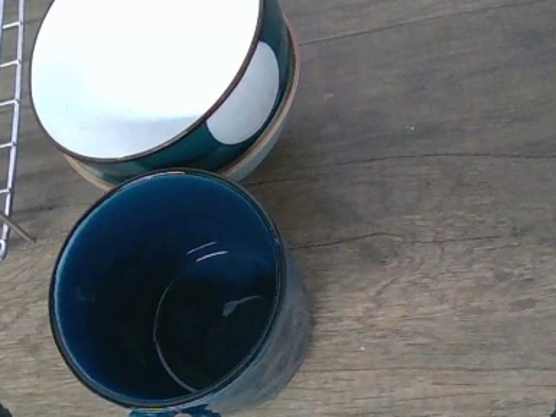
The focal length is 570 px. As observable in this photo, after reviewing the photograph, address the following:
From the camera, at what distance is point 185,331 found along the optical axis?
0.271 m

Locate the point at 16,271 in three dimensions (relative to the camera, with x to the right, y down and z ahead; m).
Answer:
(-0.147, 0.036, 0.312)

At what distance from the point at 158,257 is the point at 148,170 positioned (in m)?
0.053

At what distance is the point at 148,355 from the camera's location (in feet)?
0.820

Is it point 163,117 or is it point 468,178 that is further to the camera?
point 468,178

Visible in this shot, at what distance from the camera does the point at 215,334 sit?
0.271 m

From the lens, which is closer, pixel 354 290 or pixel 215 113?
pixel 215 113

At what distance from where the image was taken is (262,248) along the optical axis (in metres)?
0.256

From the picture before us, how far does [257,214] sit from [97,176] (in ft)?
0.278

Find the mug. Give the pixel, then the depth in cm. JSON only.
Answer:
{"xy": [174, 290], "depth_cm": 27.7}

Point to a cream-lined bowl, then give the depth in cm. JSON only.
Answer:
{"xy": [153, 46], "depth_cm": 24.1}

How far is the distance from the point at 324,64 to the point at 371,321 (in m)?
0.150

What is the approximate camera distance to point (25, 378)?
0.939ft

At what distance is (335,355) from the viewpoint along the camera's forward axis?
26.0cm

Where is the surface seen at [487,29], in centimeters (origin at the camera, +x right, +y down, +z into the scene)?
(11.4, -9.8, 31.2)

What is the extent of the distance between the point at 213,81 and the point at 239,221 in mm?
58

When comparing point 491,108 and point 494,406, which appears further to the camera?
point 491,108

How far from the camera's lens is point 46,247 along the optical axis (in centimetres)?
31.4

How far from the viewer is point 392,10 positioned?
0.330m
